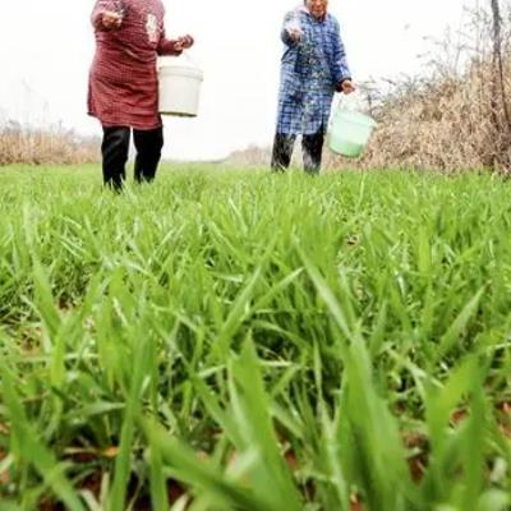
Looking through the camera, the white plastic bucket at (179, 88) is about 16.3 feet away.
A straight line from the white plastic bucket at (179, 88) to point (330, 50) would be 4.7 feet long.
Of point (330, 50) and point (124, 73), the one farther from the camera is point (330, 50).
From point (124, 73) to point (77, 277) it is 7.3 feet.
From the lens, point (77, 277) is about 9.8 feet away.
By my estimate, point (297, 56) is 19.5 feet from the camera.
